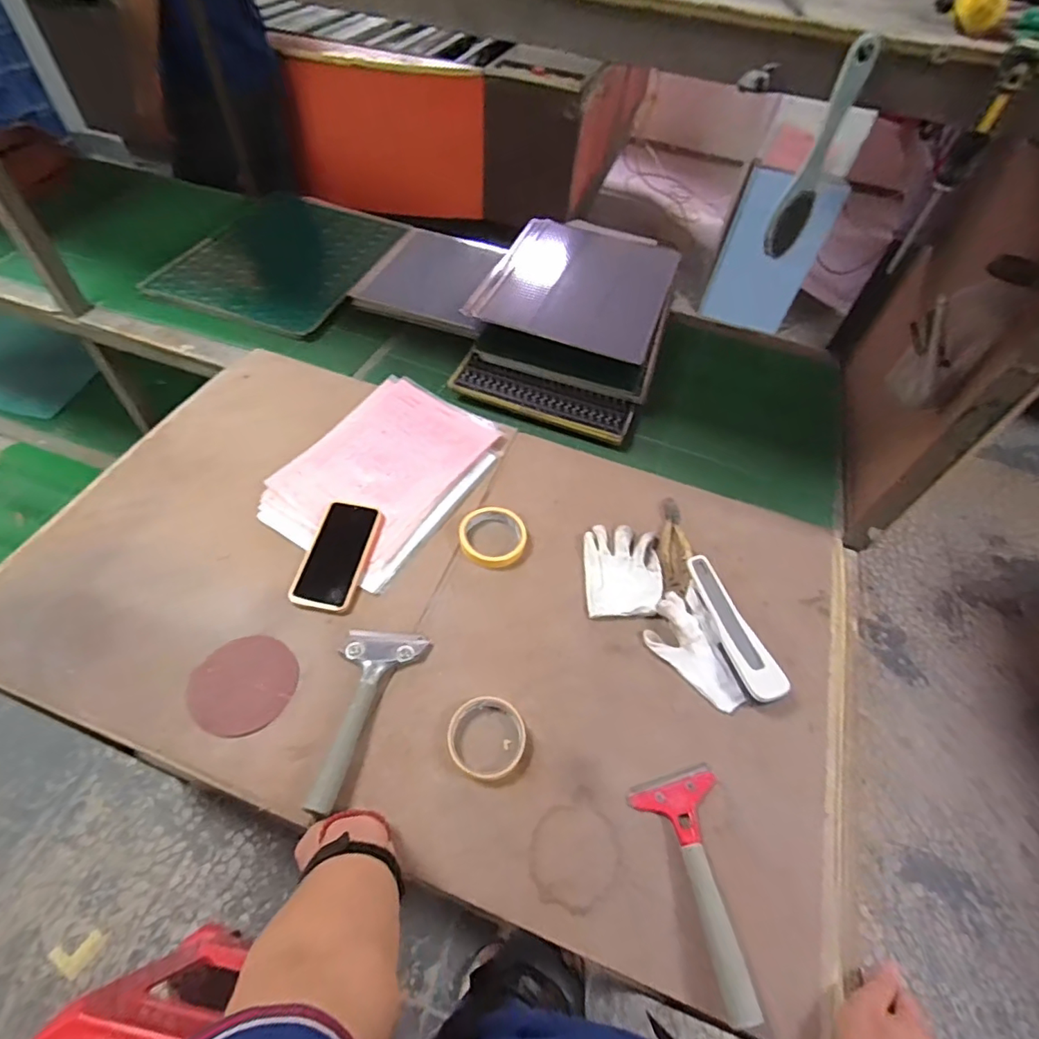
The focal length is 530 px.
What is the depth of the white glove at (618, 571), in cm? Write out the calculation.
Edge pixels: (622, 525), (622, 617)
True size parallel to the image plane: about 13.0 cm
Size in pixels = 617 - 525 = 92 px
Distance = focal length * true size / size in pixels = 530 * 13.0 / 92 = 74.9 cm
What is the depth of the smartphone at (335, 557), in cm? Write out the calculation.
Edge pixels: (359, 505), (314, 610)
True size parallel to the image plane: about 15.5 cm
Size in pixels = sqrt((359 - 314)^2 + (610 - 505)^2) = 114 px
Distance = focal length * true size / size in pixels = 530 * 15.5 / 114 = 72.1 cm
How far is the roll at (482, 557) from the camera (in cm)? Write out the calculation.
Edge pixels: (457, 538), (528, 538)
True size parallel to the image plane: about 10.1 cm
Size in pixels = 528 - 457 = 71 px
Distance = focal length * true size / size in pixels = 530 * 10.1 / 71 = 75.4 cm
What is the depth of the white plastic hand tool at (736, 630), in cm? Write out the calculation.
Edge pixels: (687, 560), (780, 699)
True size parallel to the image plane: about 21.6 cm
Size in pixels = sqrt((780 - 687)^2 + (699 - 560)^2) = 167 px
Distance = focal length * true size / size in pixels = 530 * 21.6 / 167 = 68.6 cm
